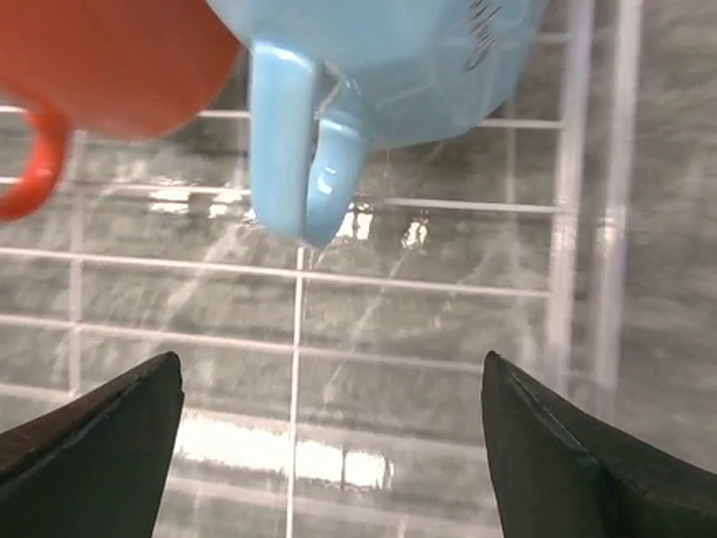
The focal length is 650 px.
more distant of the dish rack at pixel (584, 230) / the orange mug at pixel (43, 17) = the dish rack
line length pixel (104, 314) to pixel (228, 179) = 0.082 meters
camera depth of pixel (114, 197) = 0.277 meters
